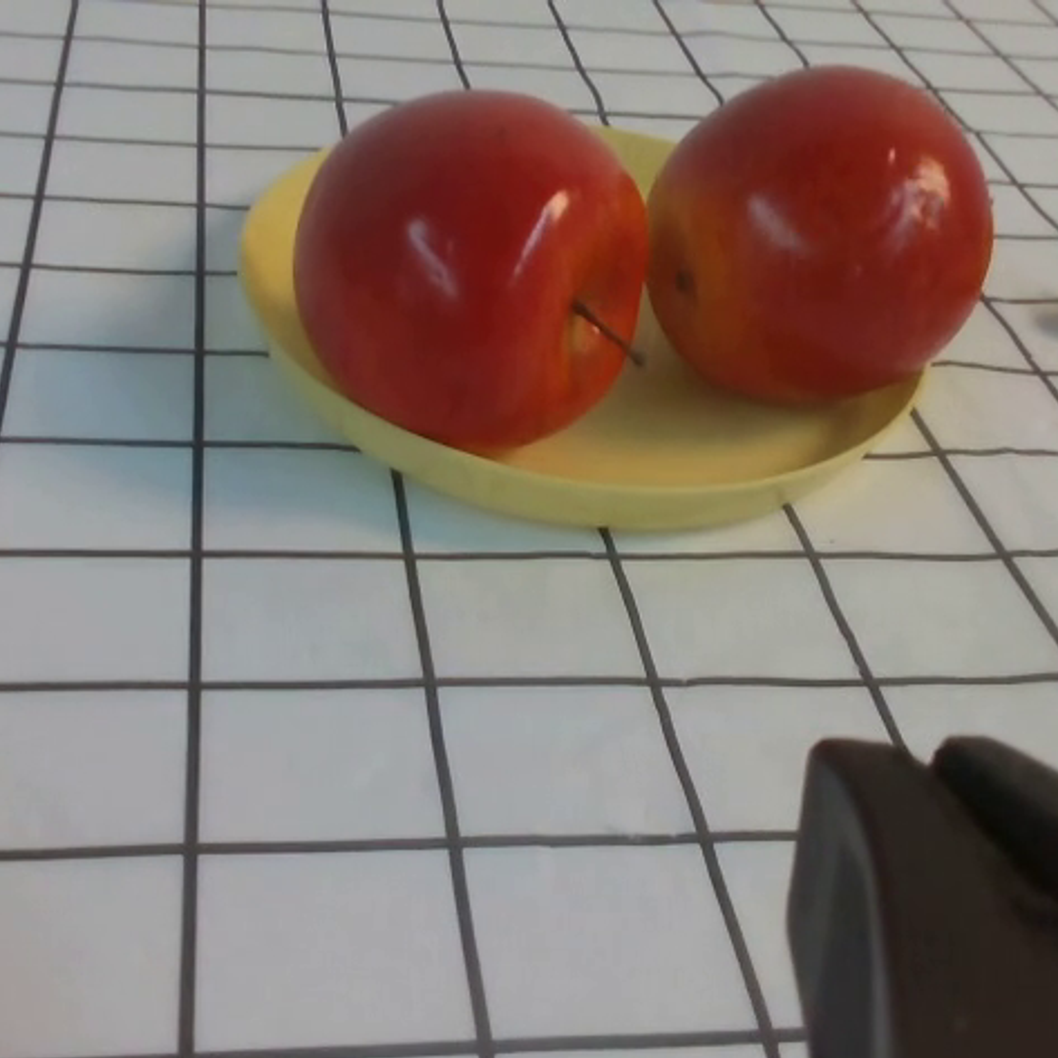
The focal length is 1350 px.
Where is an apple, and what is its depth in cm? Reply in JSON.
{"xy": [468, 218], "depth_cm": 28.7}
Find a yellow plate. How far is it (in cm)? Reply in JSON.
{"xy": [672, 452], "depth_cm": 34.5}
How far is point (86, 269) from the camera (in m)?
0.387
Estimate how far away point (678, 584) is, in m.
0.312
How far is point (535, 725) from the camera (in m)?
0.276
